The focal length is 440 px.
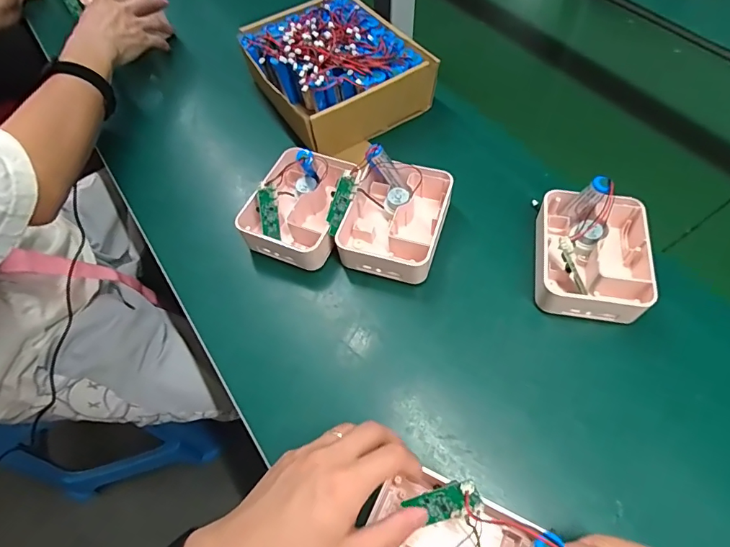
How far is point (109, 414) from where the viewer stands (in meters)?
0.615

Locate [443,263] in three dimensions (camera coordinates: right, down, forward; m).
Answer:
(0.086, -0.011, 0.475)

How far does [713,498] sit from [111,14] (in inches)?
32.91

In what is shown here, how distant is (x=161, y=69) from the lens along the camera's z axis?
68.4 cm

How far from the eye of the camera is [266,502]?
0.925 feet

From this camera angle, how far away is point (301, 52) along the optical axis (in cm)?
53.3

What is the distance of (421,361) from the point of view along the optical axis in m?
0.417

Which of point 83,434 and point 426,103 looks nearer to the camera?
point 426,103

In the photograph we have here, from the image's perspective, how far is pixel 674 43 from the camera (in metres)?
0.683

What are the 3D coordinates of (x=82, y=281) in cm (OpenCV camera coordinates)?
(-41.2, 1.1, 65.9)

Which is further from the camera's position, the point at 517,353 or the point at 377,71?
the point at 377,71

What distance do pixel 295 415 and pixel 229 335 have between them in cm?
12.2

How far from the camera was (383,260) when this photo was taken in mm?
447

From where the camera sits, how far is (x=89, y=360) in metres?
0.601

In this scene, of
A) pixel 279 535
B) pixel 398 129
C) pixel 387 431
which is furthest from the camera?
pixel 398 129

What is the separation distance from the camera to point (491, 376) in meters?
0.402

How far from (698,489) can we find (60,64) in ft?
2.506

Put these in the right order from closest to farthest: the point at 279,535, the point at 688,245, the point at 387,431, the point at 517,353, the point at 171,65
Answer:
the point at 279,535 → the point at 387,431 → the point at 517,353 → the point at 688,245 → the point at 171,65

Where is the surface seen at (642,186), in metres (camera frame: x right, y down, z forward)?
(0.372, -0.116, 0.576)

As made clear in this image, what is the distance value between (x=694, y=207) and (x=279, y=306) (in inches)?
19.67

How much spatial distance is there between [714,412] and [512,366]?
0.563 feet

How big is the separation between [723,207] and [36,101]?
2.521ft

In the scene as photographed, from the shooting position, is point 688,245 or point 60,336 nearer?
point 688,245
